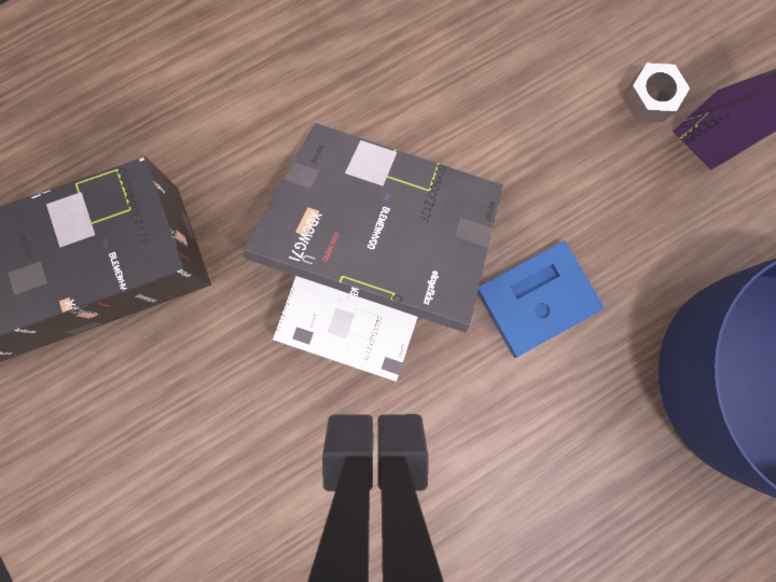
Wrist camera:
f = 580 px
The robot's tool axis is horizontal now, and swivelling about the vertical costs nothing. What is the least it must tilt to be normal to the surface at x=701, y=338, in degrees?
Approx. 1°.
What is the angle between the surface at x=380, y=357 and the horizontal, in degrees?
Approx. 0°.
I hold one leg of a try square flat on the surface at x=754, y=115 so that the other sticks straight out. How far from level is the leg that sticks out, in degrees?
Approx. 0°.
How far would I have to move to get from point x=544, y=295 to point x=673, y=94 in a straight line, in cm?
Approx. 19cm.
